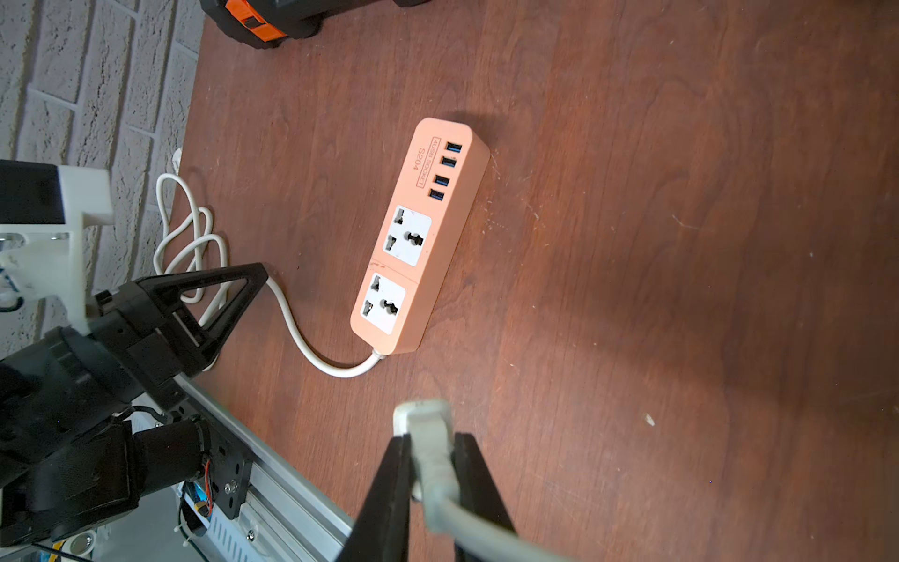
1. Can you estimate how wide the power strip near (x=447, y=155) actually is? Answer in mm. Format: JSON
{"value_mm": 55}
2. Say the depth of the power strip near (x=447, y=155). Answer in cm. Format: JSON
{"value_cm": 21.2}
